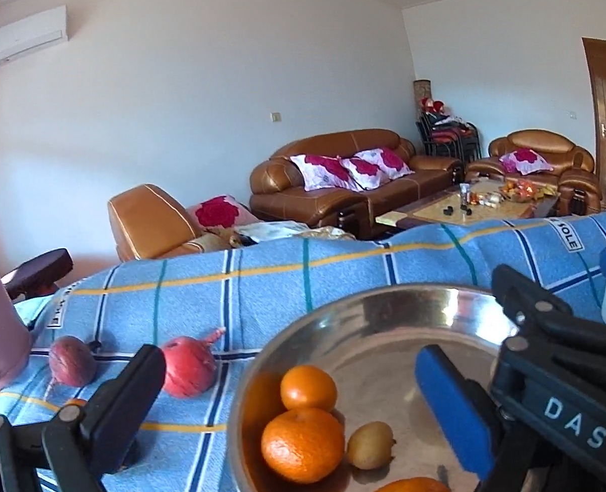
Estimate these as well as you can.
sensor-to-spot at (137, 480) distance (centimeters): 14
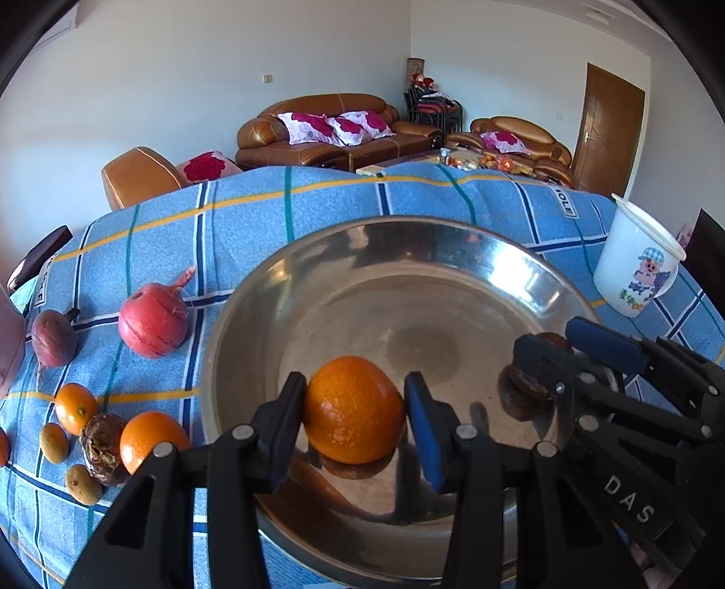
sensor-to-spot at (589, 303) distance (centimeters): 14
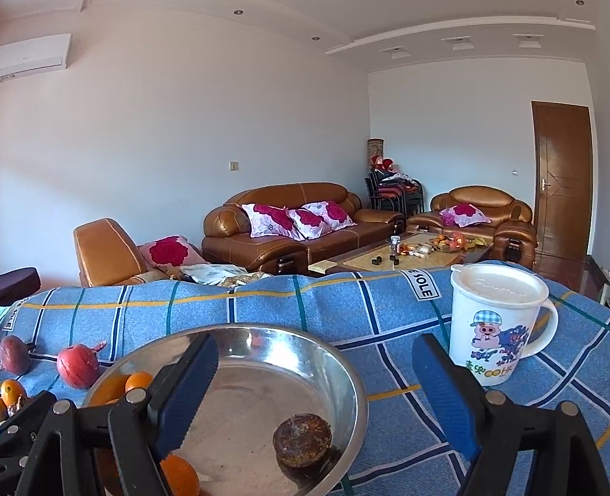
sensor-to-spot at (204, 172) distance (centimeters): 261
